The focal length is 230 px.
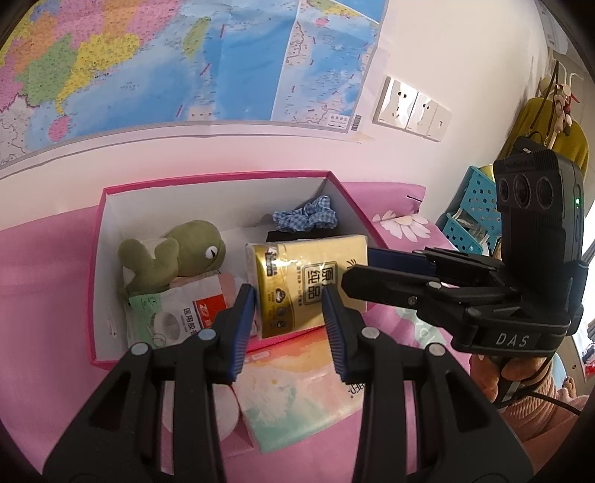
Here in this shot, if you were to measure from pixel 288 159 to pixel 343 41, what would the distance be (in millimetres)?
194

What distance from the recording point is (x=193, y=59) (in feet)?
0.562

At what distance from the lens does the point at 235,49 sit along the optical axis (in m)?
0.182

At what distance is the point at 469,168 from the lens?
60.1 centimetres

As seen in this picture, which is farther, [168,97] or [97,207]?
[97,207]

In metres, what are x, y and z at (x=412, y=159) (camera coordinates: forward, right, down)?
(0.439, 0.277, -0.165)

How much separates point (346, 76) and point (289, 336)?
0.323m

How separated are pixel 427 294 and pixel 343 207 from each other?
20.5 cm

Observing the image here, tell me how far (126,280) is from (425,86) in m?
0.539

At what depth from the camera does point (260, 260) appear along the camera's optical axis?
0.112 metres

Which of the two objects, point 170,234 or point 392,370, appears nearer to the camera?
point 392,370

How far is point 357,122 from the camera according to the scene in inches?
12.60

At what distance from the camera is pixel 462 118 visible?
0.405 meters

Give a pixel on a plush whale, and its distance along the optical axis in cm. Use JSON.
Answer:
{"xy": [174, 256], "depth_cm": 19.9}

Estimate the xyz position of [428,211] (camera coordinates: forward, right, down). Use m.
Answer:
(0.665, 0.472, -0.075)

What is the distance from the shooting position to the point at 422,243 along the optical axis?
1.341 feet

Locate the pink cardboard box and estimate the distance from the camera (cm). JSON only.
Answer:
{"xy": [97, 260], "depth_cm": 14.1}

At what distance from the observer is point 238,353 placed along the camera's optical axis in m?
0.074

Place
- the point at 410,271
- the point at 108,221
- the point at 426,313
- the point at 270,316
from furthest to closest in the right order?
the point at 108,221 → the point at 410,271 → the point at 270,316 → the point at 426,313
